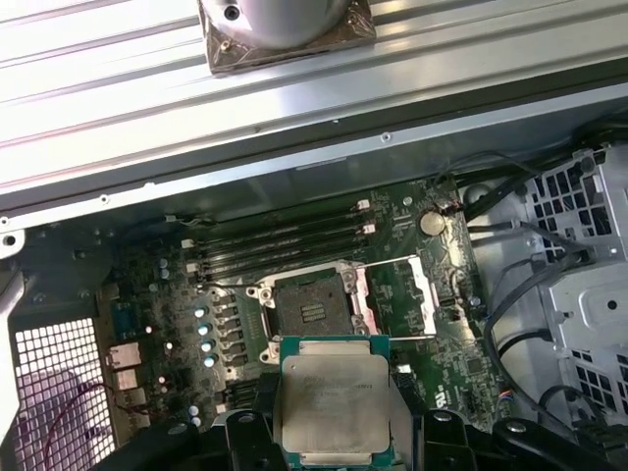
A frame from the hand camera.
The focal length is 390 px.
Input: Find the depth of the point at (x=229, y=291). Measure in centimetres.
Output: 32.8
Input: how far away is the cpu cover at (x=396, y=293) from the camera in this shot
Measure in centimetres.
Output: 32.6
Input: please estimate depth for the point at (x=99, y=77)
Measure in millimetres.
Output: 371
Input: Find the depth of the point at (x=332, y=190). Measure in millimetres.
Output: 316
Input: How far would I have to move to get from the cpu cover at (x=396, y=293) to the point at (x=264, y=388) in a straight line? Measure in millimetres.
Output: 201
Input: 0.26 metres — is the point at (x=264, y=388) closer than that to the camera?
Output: yep
